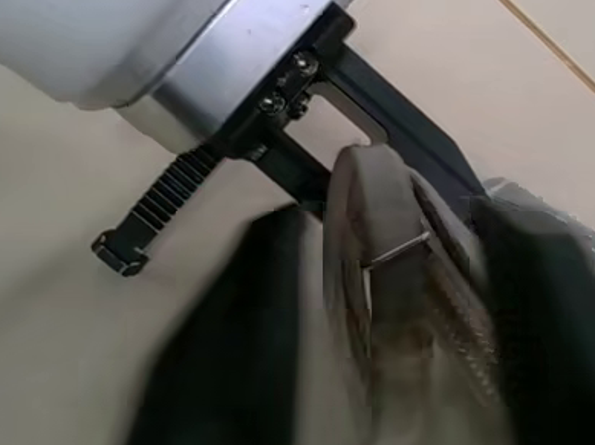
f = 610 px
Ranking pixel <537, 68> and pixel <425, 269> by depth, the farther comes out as pixel <537, 68>.
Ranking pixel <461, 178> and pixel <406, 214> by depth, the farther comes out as pixel <461, 178>.
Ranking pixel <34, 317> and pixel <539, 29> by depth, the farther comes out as pixel <539, 29>.
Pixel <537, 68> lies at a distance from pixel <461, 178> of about 0.22 m.
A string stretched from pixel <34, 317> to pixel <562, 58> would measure 0.30 m.
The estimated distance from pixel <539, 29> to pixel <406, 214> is 0.31 m.
